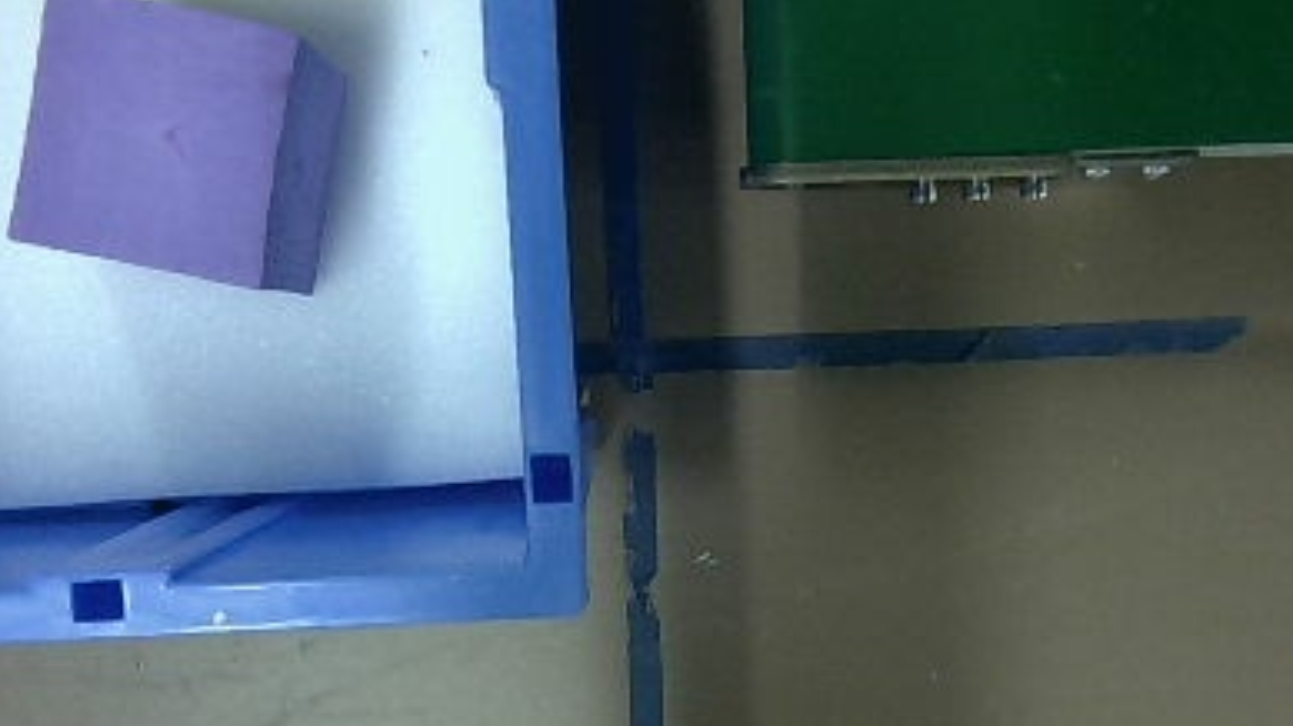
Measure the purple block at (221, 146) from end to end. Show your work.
Physical span ~ 7.0 cm
Opposite edges: (33, 107), (327, 169)
Span in the image = sqrt((327 - 33)**2 + (169 - 107)**2) = 300 px
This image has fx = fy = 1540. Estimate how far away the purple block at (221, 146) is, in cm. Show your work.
Distance from the camera = focal length * physical span / span in the image = 1540 * 7.0 / 300 = 35.9 cm
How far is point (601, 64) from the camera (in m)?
0.444
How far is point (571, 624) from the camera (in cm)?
46.5
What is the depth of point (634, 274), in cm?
45.2
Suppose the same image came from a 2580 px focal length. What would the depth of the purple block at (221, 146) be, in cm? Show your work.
Distance from the camera = focal length * physical span / span in the image = 2580 * 7.0 / 300 = 60.2 cm
